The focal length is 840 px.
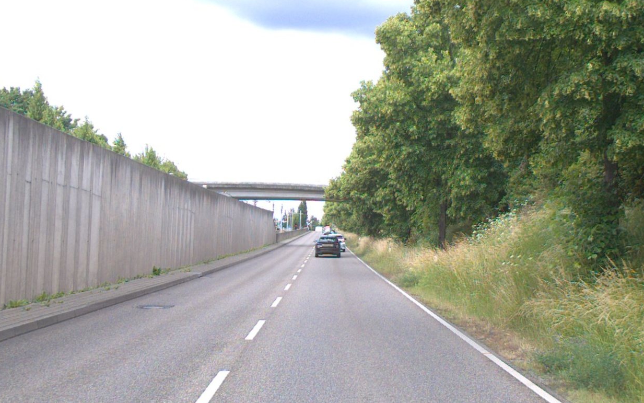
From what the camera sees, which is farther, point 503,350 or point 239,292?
point 239,292

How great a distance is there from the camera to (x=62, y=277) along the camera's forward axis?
59.5 feet

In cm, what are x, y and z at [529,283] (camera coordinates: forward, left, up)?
(1456, -361, -136)

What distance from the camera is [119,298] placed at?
18.8 metres

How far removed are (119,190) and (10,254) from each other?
7874mm

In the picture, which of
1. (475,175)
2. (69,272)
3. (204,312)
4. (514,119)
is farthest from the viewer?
(475,175)

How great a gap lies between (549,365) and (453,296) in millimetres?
10725

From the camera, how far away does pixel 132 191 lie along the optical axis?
24.5 m

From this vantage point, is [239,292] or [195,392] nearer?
[195,392]

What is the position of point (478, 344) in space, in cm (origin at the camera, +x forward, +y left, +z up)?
(1241, -232, -202)

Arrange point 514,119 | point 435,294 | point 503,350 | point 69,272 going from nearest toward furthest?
point 503,350
point 514,119
point 69,272
point 435,294

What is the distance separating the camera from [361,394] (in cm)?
829

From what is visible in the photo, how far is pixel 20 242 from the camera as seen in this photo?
15607mm

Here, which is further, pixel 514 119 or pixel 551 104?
pixel 514 119

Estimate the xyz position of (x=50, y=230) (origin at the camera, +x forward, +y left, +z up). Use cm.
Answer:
(1728, 550, -56)

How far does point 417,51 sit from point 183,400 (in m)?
27.1

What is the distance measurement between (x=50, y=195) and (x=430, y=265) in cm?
1208

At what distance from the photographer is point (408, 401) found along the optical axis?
26.1ft

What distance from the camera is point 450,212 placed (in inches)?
1255

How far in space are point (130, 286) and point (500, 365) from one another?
1427 centimetres

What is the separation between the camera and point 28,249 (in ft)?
52.7

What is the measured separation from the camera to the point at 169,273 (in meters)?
29.2

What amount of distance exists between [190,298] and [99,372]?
1159 cm
